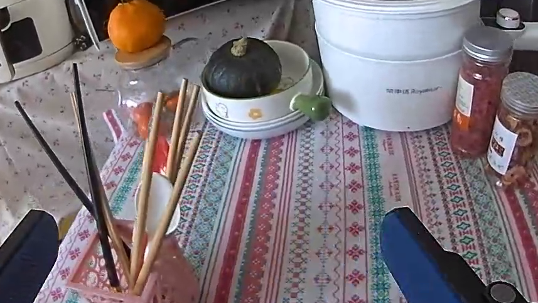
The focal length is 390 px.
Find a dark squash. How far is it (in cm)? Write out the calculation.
Position in the image: (244, 69)
Edges: (204, 68), (280, 68)
Apparent span = 280 − 204 = 76 px
Physical span ≈ 9.8 cm
Depth = focal length × physical span / apparent span = 390 × 9.8 / 76 = 50.3 cm
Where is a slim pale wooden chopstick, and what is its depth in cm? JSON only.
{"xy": [136, 264], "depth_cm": 27.3}
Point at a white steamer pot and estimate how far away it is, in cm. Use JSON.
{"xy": [391, 26], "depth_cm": 36.0}
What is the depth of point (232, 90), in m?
0.481
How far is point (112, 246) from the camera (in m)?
0.310
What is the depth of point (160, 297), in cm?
26.6
